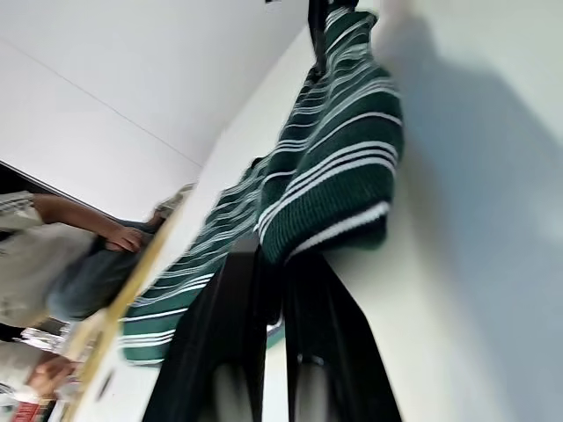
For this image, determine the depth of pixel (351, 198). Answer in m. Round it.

0.07 m.

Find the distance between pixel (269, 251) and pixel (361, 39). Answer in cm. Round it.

19 cm.

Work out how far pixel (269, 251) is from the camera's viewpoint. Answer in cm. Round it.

7 cm.

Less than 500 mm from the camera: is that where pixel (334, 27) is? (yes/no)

Yes.

